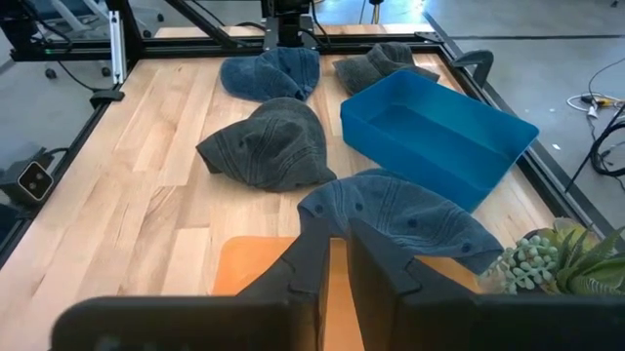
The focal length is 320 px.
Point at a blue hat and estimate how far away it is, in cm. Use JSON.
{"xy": [276, 74], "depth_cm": 58.7}
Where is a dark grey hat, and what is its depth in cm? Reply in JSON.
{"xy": [361, 69], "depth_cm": 64.4}
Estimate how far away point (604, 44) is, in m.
2.682
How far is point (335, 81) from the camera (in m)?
0.677
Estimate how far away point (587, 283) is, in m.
0.268
